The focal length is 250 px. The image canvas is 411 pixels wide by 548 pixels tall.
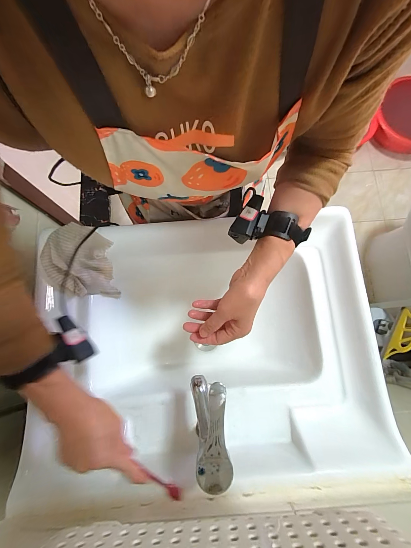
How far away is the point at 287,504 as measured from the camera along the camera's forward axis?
35.0cm

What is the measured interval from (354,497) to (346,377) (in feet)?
0.571

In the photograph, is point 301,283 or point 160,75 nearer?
point 160,75

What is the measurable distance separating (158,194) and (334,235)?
376 mm

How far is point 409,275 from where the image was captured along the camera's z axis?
1191 millimetres

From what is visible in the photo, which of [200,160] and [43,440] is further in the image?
[43,440]

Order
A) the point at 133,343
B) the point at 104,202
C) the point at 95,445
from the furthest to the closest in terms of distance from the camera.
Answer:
the point at 104,202, the point at 133,343, the point at 95,445

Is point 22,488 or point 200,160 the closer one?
point 200,160

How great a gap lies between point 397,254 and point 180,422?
1.383 metres

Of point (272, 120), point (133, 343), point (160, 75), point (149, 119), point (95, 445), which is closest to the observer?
point (160, 75)

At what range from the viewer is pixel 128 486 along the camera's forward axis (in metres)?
0.386

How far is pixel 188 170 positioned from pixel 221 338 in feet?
0.762

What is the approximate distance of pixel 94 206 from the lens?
53.39 inches

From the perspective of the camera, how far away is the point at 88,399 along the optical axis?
1.119ft

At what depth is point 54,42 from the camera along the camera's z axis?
142 millimetres

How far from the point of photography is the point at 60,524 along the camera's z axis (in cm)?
34.0

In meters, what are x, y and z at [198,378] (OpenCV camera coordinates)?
(-0.011, 0.164, 0.386)

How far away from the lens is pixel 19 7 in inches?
4.82

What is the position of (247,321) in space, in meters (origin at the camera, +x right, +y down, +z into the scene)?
(0.056, 0.065, 0.332)

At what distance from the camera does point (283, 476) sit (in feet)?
1.263

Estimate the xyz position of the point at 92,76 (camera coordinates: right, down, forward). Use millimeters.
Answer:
(-75, -132, 165)

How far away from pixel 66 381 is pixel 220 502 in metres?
0.282

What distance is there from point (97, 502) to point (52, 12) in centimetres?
54.0
